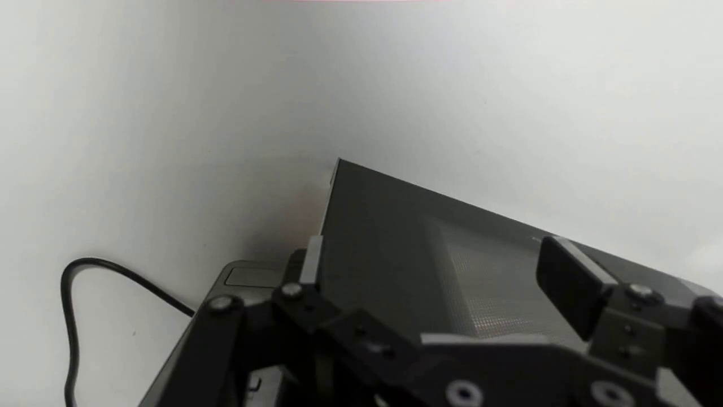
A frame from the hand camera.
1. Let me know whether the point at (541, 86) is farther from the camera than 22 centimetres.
yep
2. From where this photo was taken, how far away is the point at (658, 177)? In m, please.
about 0.325 metres
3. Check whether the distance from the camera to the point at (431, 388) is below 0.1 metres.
yep
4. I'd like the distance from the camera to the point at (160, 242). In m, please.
about 0.367 metres
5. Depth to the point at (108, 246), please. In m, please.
about 0.371 metres
